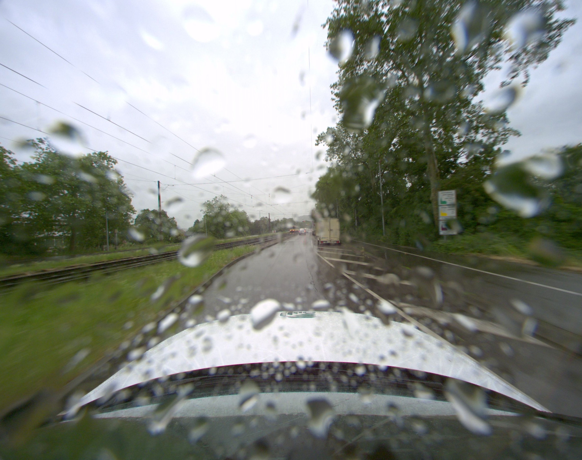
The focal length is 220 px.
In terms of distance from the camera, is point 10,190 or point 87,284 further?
point 10,190

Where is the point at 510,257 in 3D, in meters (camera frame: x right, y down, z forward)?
(7.51, 1.00, 7.58)

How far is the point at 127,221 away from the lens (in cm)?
3205

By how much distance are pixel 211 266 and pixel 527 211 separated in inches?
552

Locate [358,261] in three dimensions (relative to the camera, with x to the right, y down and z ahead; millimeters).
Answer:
(2842, 1458, 9793)

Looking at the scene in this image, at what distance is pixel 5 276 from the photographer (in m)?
8.51

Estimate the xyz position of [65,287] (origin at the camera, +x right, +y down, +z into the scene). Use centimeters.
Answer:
(-455, 115, 433)

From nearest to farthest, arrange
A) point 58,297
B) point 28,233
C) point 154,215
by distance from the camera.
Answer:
point 58,297 → point 28,233 → point 154,215

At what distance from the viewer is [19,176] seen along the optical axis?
18.7 meters

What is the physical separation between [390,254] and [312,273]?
22.6 ft

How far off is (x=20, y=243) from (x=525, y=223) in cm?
4184

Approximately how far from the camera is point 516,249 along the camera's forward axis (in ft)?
27.2

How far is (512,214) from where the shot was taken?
9.76 m

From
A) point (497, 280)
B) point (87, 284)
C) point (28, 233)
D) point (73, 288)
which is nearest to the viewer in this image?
point (73, 288)

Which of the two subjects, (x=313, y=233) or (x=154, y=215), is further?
(x=154, y=215)

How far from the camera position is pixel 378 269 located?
8.01 metres

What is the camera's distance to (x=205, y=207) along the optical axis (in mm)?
66375

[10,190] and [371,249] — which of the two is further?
[10,190]

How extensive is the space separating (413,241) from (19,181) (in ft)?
106

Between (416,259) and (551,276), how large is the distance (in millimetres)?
6642

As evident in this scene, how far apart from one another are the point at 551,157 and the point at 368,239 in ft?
102

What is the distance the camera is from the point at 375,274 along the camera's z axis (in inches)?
278

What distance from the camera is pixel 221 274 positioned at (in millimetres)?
7508
